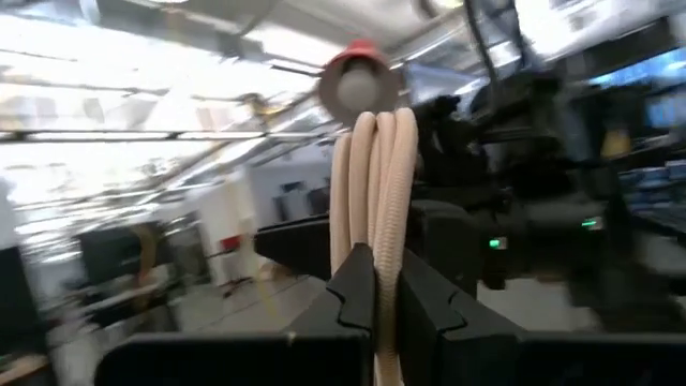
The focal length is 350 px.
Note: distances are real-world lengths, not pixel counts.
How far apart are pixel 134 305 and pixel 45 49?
100.69 inches

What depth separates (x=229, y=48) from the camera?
3.847 m

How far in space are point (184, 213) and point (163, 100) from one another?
1.435 m

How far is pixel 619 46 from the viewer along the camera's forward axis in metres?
3.778

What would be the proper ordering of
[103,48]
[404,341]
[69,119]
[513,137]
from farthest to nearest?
[69,119]
[103,48]
[513,137]
[404,341]

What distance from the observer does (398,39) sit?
4.431 meters

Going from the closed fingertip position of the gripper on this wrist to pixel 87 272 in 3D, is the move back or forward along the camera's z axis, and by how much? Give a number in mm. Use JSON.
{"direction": "forward", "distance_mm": 2353}

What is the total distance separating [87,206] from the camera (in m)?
3.822

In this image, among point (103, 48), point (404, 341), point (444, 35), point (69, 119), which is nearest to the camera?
point (404, 341)

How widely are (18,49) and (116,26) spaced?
2.812 feet

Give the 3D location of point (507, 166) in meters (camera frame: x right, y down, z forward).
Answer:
(0.106, -0.020, 0.226)

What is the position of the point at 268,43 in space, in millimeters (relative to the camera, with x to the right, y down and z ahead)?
(-883, -1749, 3946)

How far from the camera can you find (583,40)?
12.748 feet

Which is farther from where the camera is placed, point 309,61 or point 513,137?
point 309,61

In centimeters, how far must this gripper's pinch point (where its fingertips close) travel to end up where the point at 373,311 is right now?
4.1

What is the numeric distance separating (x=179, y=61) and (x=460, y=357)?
4.399 metres

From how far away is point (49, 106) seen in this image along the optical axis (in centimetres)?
356.9

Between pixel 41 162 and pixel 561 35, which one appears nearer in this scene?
pixel 41 162

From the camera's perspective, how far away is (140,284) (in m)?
2.788

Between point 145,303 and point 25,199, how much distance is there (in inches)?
72.66

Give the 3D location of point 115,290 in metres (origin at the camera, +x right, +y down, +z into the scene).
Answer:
(-1.766, 0.715, 2.633)

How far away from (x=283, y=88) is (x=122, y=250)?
283.7 cm

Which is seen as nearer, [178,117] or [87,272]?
[87,272]

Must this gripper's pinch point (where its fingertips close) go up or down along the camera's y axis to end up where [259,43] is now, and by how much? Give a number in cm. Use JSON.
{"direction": "up", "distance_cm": 175.0}

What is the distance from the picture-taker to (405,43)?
4.483m

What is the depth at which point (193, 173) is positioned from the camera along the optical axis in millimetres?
4474

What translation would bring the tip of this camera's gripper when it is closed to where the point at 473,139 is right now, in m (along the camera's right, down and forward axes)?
(0.075, -0.057, 0.122)
